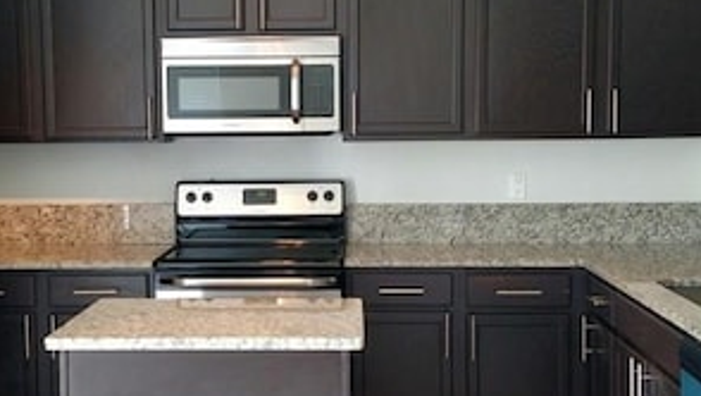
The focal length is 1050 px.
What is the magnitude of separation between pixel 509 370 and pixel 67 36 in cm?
224

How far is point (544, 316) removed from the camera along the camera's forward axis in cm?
416

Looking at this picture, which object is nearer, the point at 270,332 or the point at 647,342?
the point at 270,332

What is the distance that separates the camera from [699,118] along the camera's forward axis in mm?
4320

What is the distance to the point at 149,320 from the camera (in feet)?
8.70

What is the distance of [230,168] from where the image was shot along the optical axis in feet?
15.4

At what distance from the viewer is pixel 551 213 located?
467 cm

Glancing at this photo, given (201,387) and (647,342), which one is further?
(647,342)

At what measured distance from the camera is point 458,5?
14.2 feet

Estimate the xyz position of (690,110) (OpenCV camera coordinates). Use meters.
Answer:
(1.36, -0.35, 4.32)

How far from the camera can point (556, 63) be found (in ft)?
14.2

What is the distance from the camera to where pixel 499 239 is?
4.68 metres

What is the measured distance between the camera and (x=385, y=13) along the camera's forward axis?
4.32 m

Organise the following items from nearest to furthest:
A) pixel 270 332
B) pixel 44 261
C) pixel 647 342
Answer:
pixel 270 332, pixel 647 342, pixel 44 261

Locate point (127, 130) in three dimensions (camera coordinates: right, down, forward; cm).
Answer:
(-93, -28, 434)

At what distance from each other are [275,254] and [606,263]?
1.32 m

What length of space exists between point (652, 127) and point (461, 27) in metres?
0.87

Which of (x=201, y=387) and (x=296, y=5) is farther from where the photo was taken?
(x=296, y=5)

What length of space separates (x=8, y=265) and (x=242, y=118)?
1.11 meters

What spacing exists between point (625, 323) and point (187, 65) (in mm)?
1981

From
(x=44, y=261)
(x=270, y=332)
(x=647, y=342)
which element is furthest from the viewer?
(x=44, y=261)

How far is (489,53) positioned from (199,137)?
128 centimetres

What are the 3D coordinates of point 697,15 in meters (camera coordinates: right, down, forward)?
(1.37, -0.72, 4.29)
